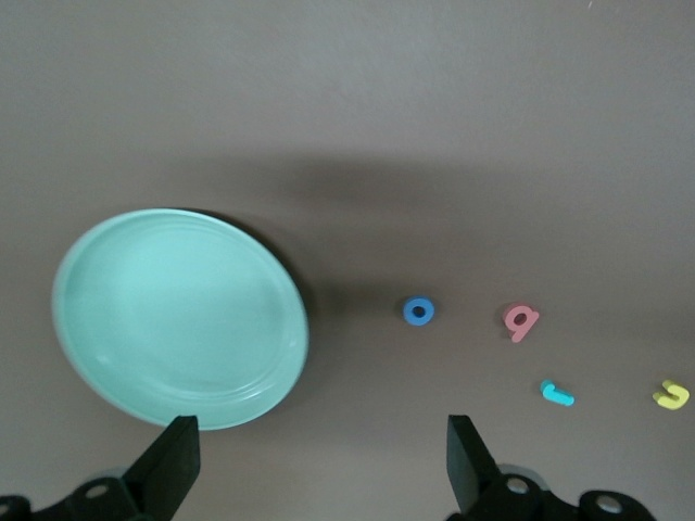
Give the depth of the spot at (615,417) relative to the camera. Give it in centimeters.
39.2
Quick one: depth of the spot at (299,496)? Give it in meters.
0.427
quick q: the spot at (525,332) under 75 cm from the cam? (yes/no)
Yes.
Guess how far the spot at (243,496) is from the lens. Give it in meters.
0.427
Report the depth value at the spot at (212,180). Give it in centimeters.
31.8
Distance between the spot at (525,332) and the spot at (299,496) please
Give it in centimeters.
27.8
